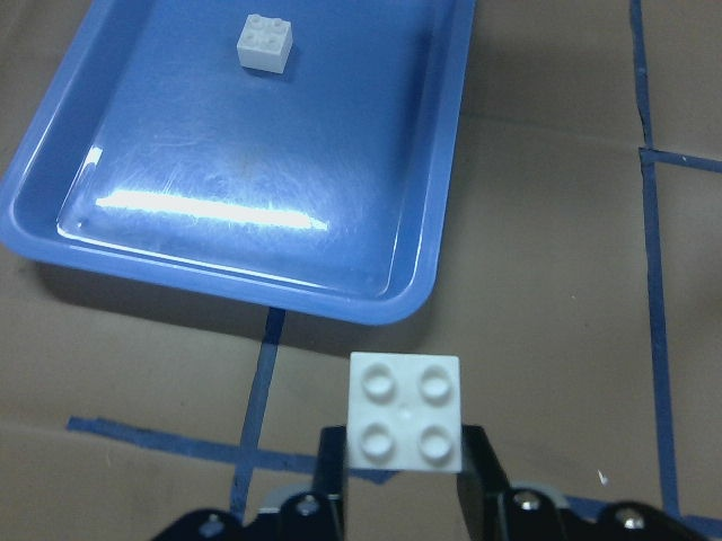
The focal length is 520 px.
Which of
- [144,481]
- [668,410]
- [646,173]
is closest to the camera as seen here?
[144,481]

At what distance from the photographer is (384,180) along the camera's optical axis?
0.34 metres

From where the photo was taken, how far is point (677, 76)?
0.39 meters

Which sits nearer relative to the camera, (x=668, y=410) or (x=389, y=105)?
(x=668, y=410)

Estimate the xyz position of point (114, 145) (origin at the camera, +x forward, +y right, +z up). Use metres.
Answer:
(0.343, -0.163, 0.082)

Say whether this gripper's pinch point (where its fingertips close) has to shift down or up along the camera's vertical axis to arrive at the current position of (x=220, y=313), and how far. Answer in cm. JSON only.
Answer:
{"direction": "up", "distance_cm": 3.2}

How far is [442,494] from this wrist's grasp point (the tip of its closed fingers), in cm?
13.5

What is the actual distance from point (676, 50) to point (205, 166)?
360mm

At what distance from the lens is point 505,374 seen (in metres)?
0.30

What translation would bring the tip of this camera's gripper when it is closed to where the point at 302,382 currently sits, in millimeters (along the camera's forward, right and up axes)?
(133, -46, -5)

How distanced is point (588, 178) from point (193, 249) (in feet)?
0.86

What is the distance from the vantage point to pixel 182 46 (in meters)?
0.38

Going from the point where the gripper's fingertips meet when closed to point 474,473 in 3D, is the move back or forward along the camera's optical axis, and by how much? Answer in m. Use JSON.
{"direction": "back", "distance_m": 0.028}

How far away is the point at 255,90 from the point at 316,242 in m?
0.12

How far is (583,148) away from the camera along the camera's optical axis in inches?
14.26

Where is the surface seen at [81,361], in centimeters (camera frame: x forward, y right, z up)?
(29.1, -15.7, -5.0)

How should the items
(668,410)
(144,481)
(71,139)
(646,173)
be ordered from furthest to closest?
(646,173), (71,139), (668,410), (144,481)

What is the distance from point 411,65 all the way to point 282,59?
0.09 meters

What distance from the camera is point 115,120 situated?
350 mm

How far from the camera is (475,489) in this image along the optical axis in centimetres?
13.1

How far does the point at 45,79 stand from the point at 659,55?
446 millimetres

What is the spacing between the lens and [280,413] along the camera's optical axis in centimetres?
28.7

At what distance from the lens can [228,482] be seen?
274 mm

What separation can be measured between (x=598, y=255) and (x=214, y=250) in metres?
0.24

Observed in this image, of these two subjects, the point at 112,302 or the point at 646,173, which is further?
the point at 646,173

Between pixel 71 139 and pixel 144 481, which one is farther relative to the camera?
pixel 71 139

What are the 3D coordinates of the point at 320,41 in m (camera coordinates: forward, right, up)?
(0.383, -0.031, 0.168)
